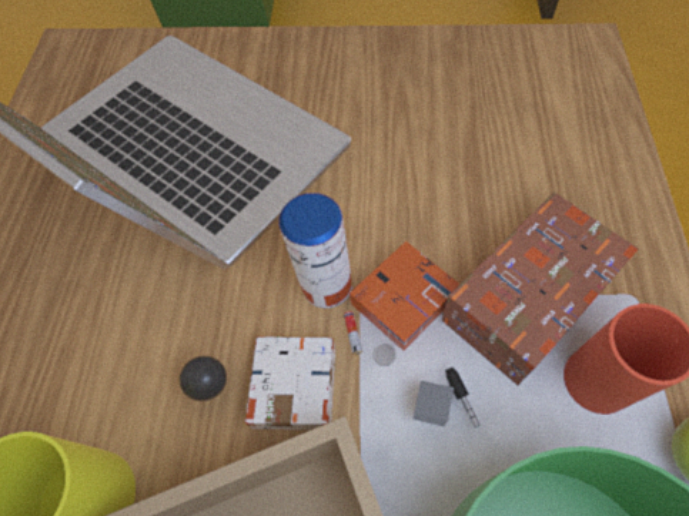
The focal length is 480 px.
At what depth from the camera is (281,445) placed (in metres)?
0.368

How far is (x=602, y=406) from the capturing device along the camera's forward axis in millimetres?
409

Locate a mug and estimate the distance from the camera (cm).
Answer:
(29, 498), 41.7 cm

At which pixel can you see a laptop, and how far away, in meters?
(174,147), 0.617 meters

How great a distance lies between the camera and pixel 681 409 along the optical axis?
0.424 m

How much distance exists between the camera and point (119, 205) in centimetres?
37.4

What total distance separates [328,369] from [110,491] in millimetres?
201

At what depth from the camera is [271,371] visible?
0.446 metres

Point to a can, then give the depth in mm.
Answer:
(317, 248), 397 mm

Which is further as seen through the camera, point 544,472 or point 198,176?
point 198,176

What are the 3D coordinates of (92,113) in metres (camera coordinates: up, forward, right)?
(0.185, 0.656, -0.324)

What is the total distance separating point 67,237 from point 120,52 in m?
0.313

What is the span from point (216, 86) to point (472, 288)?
17.67 inches

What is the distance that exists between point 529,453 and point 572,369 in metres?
0.087

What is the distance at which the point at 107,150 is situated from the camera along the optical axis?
62.1 cm

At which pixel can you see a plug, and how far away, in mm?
[461, 392], 437 mm

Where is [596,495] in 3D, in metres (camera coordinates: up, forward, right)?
(-0.206, 0.392, 0.219)

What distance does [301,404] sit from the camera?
428mm

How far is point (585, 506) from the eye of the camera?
1.274ft
